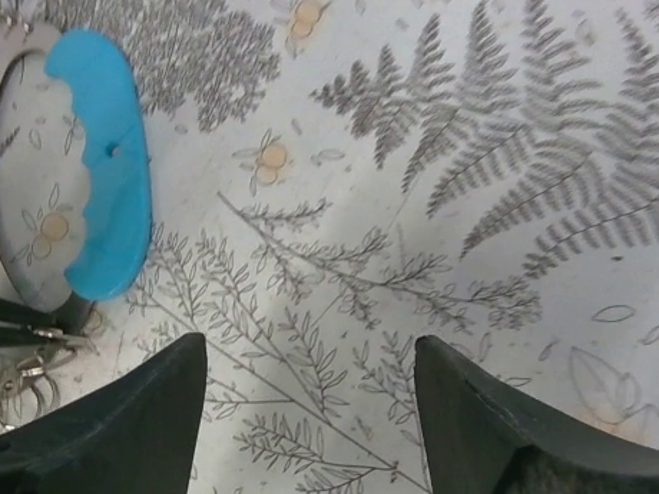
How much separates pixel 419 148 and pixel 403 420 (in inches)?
3.70

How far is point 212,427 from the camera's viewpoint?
193 millimetres

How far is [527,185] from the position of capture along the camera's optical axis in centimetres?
19.2

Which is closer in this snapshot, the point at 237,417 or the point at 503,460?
the point at 503,460

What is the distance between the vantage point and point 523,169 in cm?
19.3

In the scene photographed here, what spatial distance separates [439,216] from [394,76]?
5.6 cm

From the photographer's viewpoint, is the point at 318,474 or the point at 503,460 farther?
the point at 318,474

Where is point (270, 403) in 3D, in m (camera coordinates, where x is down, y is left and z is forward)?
(0.054, 0.021, 0.191)

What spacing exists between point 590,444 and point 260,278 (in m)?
0.14

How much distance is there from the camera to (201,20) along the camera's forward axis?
0.23m

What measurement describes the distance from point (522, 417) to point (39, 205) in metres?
0.21

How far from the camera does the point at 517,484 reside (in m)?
0.07

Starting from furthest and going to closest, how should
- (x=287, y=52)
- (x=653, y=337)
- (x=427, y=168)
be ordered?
1. (x=287, y=52)
2. (x=427, y=168)
3. (x=653, y=337)

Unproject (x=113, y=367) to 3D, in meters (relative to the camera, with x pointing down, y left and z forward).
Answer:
(0.045, 0.081, 0.204)

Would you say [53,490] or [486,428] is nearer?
[53,490]

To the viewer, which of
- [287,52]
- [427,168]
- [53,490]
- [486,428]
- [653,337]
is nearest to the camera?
[53,490]

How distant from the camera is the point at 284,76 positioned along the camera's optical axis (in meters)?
0.22

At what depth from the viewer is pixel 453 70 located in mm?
206

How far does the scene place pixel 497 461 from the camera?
8.3 centimetres

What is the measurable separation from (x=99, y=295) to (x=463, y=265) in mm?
134

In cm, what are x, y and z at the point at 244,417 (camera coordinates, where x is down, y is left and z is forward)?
(5.9, 3.0, 19.1)

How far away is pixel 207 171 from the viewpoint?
0.21 m

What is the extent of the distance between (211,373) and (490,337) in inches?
3.82
